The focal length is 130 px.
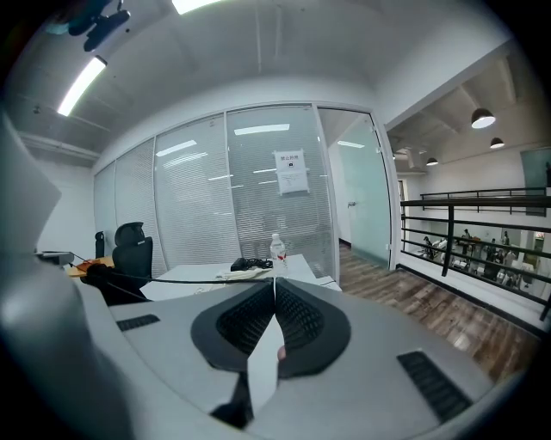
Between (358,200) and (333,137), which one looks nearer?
(333,137)

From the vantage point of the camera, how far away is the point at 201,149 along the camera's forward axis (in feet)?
4.30

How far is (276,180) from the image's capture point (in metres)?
1.35

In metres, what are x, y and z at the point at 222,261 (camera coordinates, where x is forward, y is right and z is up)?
(1.385, -0.614, -0.521)

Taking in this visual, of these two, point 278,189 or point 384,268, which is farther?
point 384,268

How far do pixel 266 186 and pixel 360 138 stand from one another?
1.55 metres

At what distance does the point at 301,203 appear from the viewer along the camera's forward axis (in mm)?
1376

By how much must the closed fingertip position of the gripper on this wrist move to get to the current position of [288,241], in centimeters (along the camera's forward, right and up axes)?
(128.8, 14.7, -21.6)

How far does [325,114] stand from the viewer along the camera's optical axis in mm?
1392

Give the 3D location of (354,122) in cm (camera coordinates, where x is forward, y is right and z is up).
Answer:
(146.8, 113.5, 136.8)

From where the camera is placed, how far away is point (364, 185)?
5.504 ft

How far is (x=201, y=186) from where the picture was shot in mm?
1331

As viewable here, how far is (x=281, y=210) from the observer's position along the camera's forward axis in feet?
4.50

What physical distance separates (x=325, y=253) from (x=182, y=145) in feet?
7.17

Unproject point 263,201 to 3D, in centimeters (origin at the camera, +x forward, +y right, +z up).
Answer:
(136.1, -12.8, 15.9)

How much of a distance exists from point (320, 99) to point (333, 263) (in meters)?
2.11

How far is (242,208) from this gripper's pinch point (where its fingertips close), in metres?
1.31

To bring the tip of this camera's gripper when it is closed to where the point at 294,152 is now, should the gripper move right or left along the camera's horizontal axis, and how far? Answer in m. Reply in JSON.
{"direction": "right", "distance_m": 0.206}

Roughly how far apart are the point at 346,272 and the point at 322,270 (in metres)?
0.64

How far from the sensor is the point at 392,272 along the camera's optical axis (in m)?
1.40

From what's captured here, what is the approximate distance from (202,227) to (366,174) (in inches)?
89.22

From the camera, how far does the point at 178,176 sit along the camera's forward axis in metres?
1.32

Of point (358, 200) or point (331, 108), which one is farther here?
point (358, 200)

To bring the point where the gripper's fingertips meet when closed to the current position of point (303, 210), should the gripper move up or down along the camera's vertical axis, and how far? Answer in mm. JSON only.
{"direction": "up", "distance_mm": 113}

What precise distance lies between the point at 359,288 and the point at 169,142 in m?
3.09
